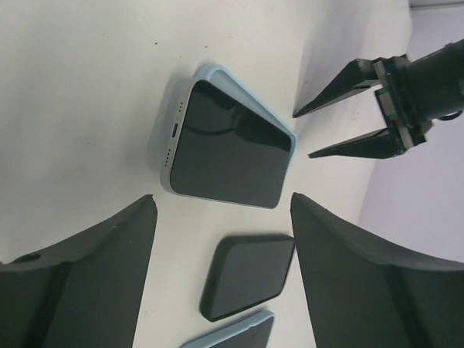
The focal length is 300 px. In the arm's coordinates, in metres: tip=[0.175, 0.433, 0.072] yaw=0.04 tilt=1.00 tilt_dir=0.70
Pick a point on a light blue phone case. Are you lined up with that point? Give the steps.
Light blue phone case: pixel (243, 324)
Where the gripper would land, going straight down: (148, 171)
Error right in the picture ≈ 0.101 m
Error up in the picture ≈ -0.209 m
Picture right, in the arm's axes = (cos(yaw), sin(yaw)) = (cos(0.04), sin(0.04)) = (0.999, 0.040)
Picture up, in the arm's axes = (-sin(yaw), cos(yaw)) = (-0.040, 0.999)
Move = error right · picture right + error up · picture up = 0.101 · (0.999, 0.040) + (-0.209) · (-0.040, 0.999) = (0.109, -0.205) m
Goal = tip + move = (0.175, 0.433) + (0.109, -0.205) = (0.284, 0.228) m
Distance to move = √(0.109² + (-0.205)²) = 0.232 m
Lined up (within 0.02 m)? 0.232 ≥ 0.02, so no
